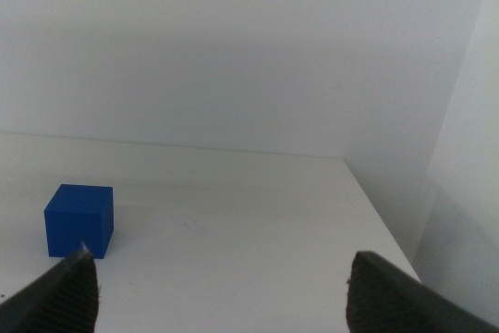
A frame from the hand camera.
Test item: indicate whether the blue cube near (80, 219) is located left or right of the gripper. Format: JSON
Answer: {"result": "left"}
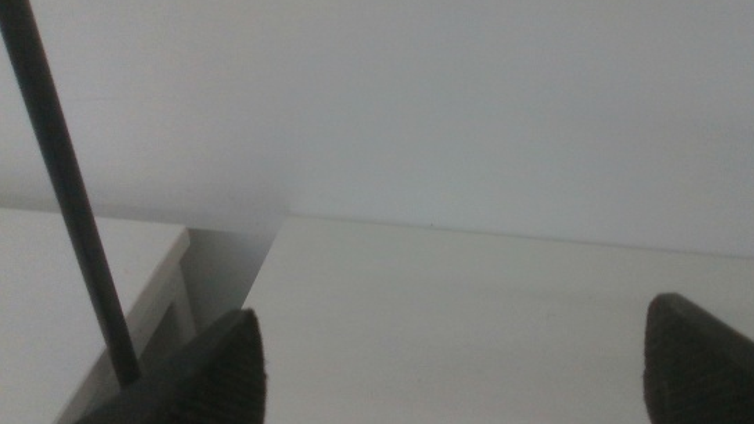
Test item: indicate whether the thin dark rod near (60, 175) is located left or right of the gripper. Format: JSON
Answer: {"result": "left"}
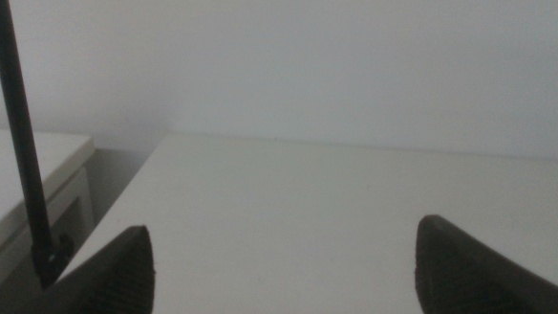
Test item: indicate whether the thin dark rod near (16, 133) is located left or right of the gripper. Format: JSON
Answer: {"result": "left"}
